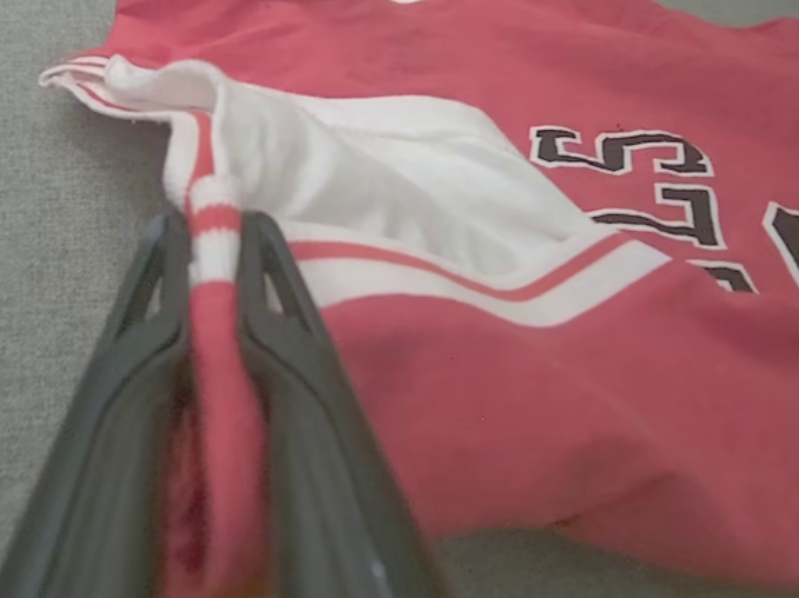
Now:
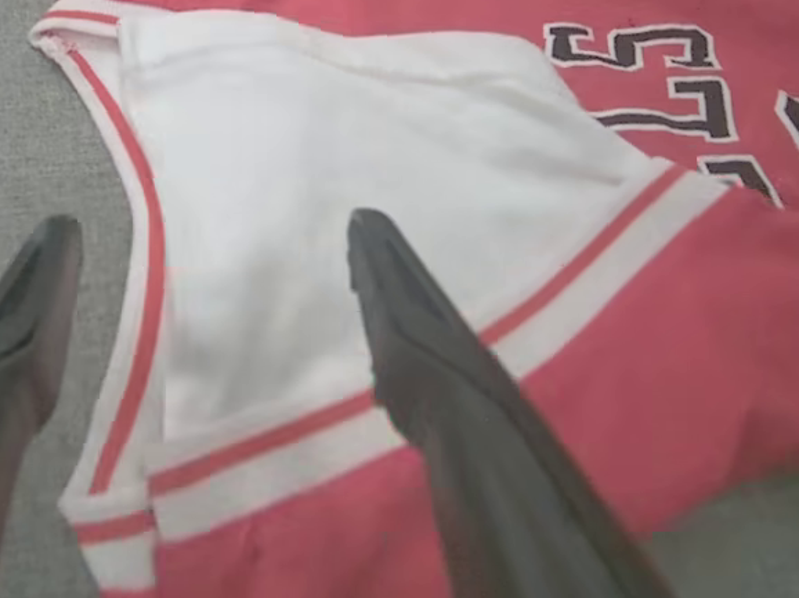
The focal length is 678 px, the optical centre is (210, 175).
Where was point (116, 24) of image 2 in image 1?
moved
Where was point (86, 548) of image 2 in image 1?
out of view
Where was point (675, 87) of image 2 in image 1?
moved
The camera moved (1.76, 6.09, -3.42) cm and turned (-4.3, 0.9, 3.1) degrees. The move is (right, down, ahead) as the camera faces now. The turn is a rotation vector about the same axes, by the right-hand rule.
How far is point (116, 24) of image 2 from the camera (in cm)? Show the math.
Match in image 1: it moved, so can't triangulate
Estimated depth: about 19.4 cm
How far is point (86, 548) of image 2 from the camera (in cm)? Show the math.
Match in image 1: out of view, so can't triangulate
Estimated depth: about 12.1 cm
